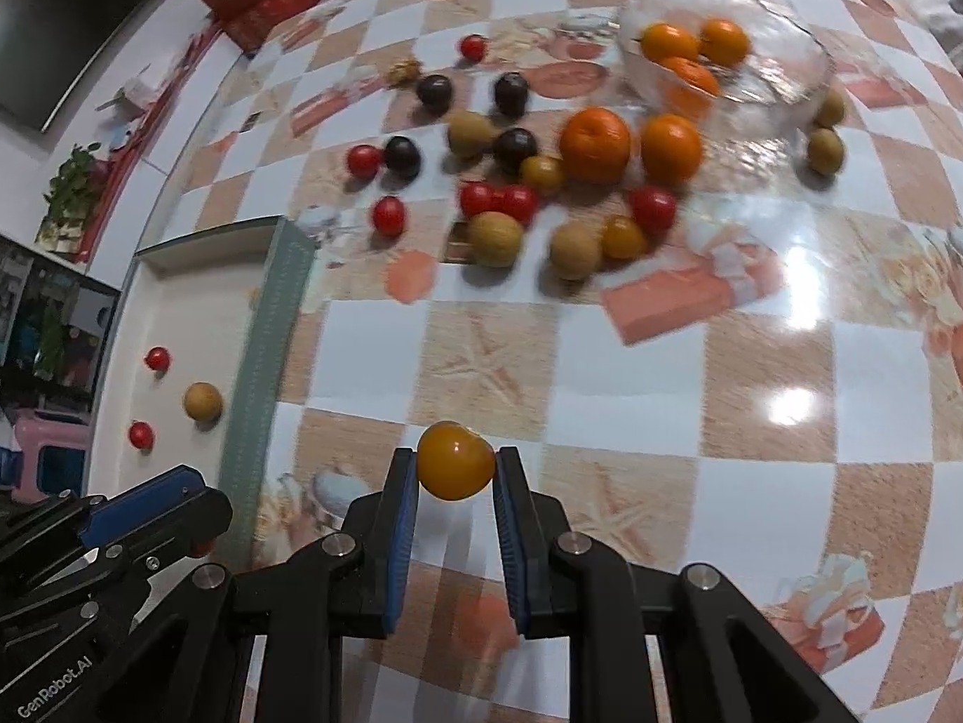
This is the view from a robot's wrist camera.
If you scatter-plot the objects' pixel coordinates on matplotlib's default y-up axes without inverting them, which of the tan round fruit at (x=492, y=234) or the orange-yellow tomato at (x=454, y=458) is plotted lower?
the tan round fruit
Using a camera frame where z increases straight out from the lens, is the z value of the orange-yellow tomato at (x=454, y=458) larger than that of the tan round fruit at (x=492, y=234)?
no
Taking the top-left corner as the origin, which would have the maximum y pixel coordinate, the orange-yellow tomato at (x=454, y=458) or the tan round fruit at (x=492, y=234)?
the orange-yellow tomato
